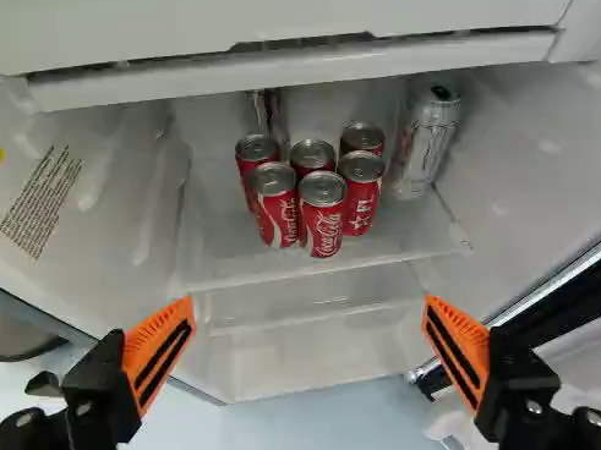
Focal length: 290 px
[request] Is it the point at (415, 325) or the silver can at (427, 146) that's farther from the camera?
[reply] The point at (415, 325).
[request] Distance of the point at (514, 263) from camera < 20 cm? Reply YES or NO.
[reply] NO.
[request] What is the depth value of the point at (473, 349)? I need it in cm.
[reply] 12.4 cm.
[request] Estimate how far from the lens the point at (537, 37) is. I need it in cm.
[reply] 19.0 cm.
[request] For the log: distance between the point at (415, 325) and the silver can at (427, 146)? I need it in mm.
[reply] 392 mm.
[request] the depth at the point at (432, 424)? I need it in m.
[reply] 0.531 m.
